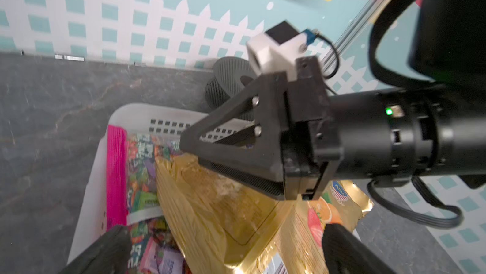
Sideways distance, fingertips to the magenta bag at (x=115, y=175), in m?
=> left by 0.112
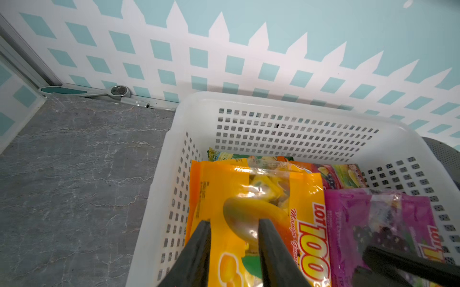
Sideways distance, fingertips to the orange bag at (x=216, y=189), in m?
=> left by 0.017
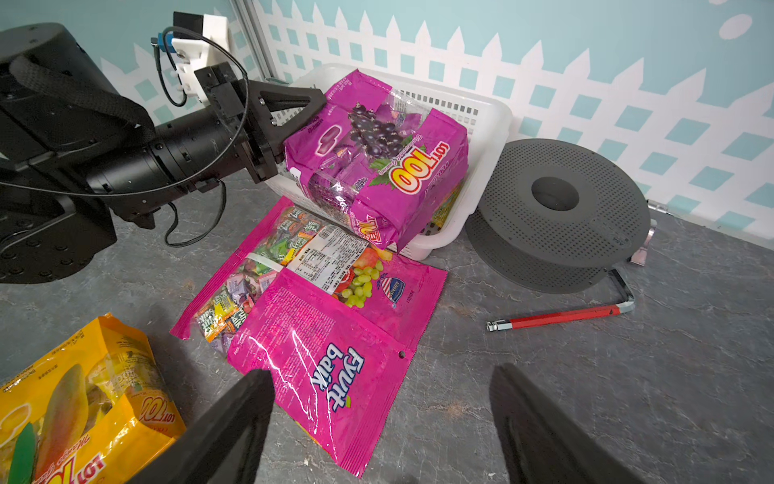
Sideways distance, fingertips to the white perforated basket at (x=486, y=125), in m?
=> right by 0.158
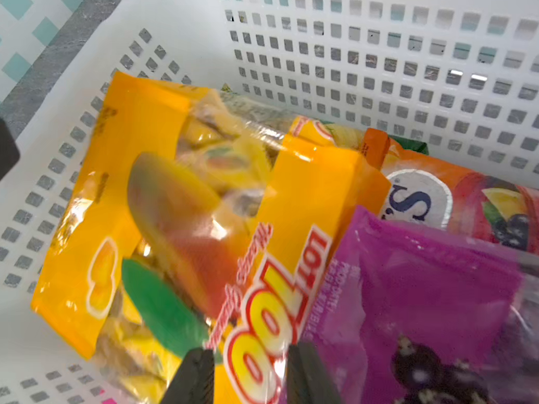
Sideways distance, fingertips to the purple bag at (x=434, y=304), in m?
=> right by 0.060
